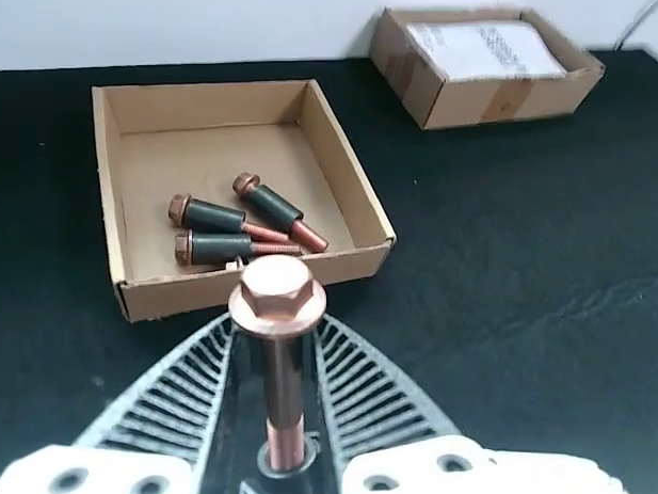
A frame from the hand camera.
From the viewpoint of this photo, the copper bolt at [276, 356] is 11.3 centimetres away.
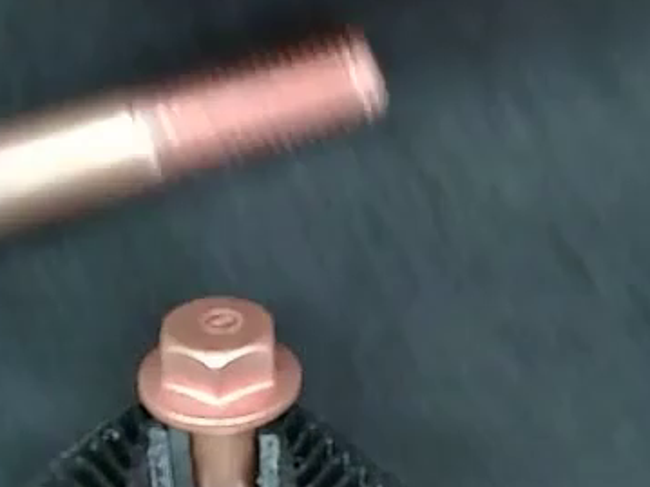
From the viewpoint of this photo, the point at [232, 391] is 10.6 centimetres away.
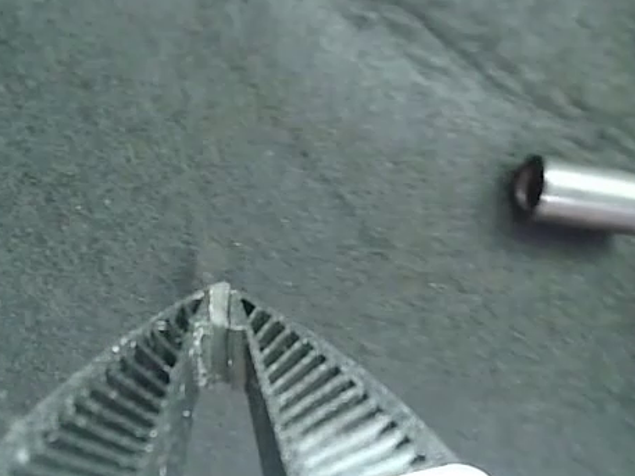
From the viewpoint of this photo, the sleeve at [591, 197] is 16.1 centimetres away.
